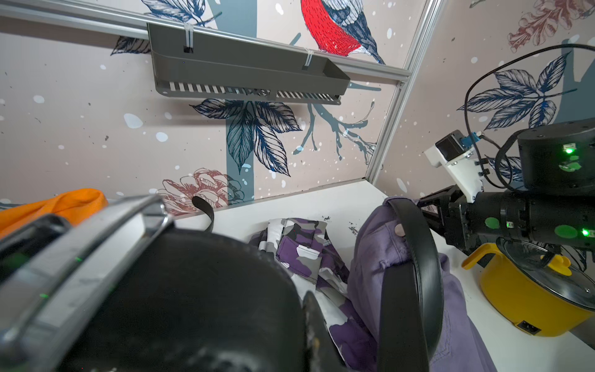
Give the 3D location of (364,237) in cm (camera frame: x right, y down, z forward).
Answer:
(10.9, 8.3, 33.3)

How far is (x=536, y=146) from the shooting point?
0.214 meters

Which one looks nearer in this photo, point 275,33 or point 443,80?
point 275,33

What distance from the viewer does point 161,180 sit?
0.550 meters

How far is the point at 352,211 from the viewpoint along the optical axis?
2.410 feet

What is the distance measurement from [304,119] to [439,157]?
0.456 m

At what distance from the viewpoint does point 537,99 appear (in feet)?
1.654

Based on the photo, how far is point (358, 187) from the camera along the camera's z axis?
881 mm

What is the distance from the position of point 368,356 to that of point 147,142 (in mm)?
614

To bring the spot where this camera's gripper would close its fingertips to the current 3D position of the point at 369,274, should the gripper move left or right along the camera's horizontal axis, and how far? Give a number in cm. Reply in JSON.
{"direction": "right", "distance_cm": 10.2}

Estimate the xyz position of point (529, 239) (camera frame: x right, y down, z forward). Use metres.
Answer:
(0.279, 0.064, 0.249)

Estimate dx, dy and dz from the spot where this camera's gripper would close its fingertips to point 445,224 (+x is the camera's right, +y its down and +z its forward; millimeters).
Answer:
(218, 8, 210)

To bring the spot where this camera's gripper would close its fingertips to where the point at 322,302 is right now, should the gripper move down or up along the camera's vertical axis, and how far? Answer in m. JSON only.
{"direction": "down", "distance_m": 0.167}

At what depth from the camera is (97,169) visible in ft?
1.537

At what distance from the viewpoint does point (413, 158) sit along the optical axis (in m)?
0.812

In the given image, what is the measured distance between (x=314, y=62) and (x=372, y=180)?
618 mm

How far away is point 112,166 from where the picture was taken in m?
0.480

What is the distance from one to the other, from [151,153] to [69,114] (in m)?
0.147

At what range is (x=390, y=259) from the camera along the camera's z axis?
0.909 ft

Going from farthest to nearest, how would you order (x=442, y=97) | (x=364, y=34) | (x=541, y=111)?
(x=442, y=97) > (x=364, y=34) > (x=541, y=111)

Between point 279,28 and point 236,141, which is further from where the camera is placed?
point 236,141

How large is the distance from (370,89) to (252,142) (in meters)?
0.469

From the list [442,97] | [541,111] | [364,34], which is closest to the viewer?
[541,111]

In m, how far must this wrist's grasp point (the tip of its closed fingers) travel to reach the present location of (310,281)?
0.354

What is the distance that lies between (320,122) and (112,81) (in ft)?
1.796

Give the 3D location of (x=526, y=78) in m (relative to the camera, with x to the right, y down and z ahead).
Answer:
(0.570, -0.238, 0.515)

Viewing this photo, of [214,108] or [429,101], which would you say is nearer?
[214,108]
